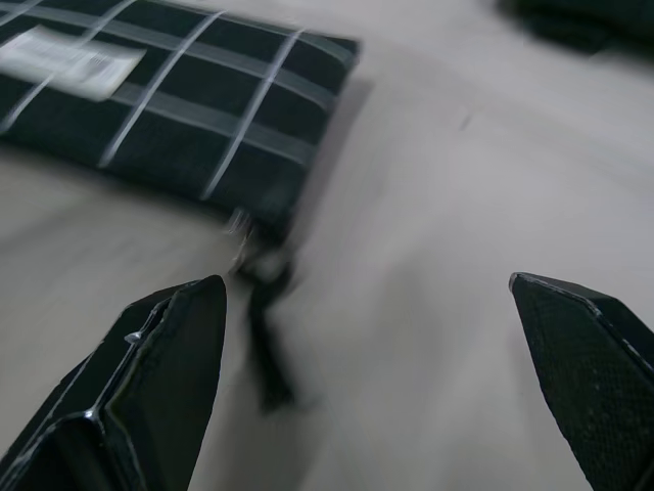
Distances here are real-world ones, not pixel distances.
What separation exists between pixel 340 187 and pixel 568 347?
4.33 inches

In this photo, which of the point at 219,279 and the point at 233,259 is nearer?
the point at 219,279

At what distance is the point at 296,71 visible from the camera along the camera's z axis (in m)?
0.18

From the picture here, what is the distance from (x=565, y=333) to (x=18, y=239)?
15.6cm

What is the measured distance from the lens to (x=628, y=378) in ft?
0.20

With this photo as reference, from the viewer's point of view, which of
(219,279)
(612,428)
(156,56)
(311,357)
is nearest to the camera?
(612,428)

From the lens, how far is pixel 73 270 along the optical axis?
12.6 cm

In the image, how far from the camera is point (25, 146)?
5.44 inches

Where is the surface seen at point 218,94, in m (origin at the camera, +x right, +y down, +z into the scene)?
(-0.041, -0.061, 0.156)

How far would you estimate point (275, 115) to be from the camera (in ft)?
0.52

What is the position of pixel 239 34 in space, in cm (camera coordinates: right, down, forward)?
(-3.8, -9.8, 18.1)

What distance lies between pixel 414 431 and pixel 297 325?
4.5 centimetres

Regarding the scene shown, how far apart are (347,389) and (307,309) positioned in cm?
2.8

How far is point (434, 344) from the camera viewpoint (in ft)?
0.42

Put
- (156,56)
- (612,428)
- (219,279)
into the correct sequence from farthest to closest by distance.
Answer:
(156,56) > (219,279) > (612,428)

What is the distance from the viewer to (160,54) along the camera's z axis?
0.540 feet

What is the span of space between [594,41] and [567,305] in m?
0.28

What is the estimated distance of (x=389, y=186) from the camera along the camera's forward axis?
176mm

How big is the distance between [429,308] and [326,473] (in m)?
0.06

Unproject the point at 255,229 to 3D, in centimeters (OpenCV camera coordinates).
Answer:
(-2.3, -0.7, 13.8)

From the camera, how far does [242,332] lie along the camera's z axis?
12.1 cm

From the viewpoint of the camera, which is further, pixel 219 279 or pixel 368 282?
pixel 368 282

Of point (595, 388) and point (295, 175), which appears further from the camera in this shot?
point (295, 175)
